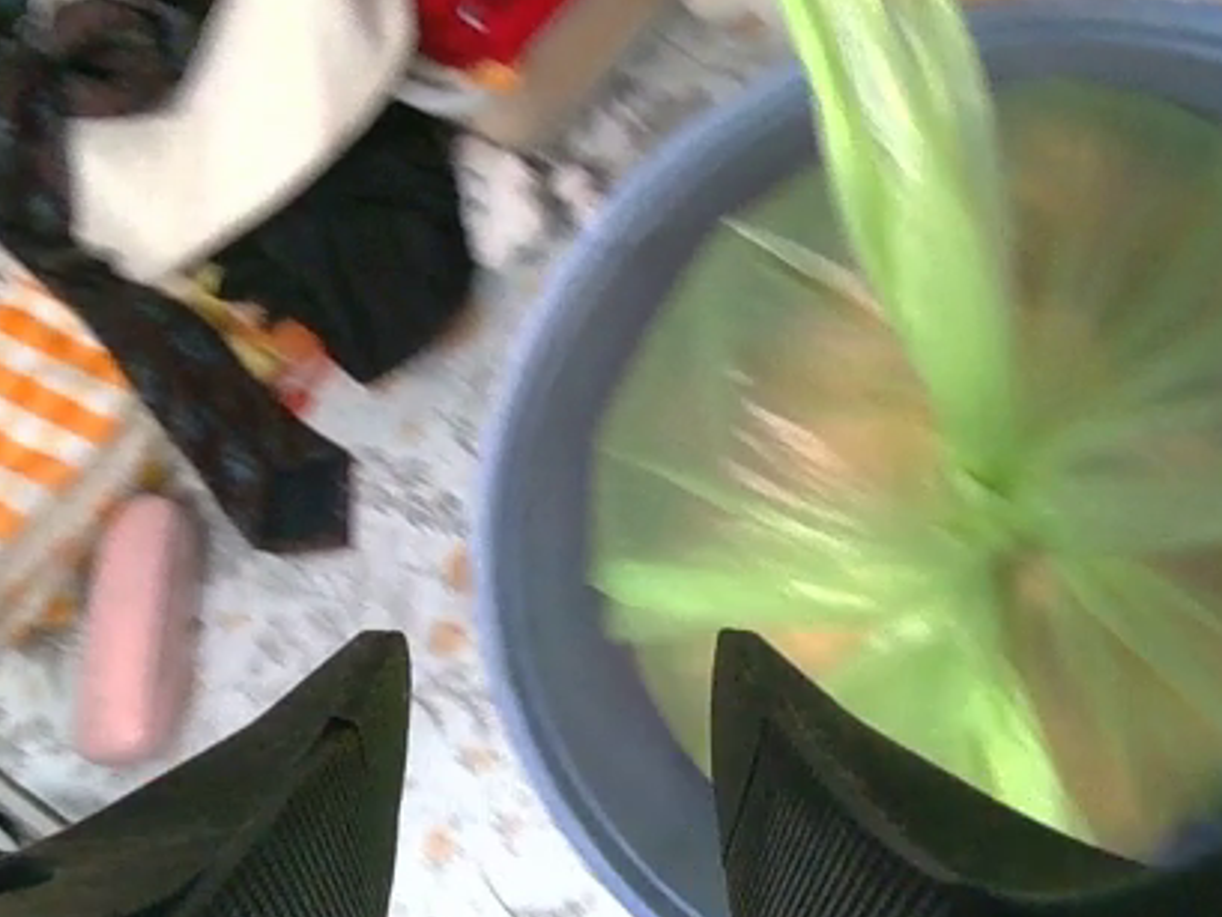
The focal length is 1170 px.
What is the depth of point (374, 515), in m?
0.662
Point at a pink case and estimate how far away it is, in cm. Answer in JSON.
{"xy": [135, 670], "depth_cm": 65.9}
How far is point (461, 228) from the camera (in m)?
0.679
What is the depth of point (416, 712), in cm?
60.7
